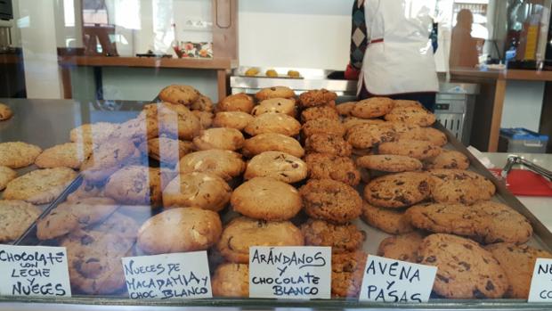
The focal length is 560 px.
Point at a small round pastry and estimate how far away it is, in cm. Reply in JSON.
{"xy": [255, 237], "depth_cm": 62.0}
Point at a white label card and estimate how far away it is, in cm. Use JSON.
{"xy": [168, 276], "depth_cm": 57.5}
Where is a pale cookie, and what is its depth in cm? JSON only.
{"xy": [462, 267], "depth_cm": 59.3}
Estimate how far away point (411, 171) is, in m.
0.772
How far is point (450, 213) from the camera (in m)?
0.671
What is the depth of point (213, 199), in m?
0.677
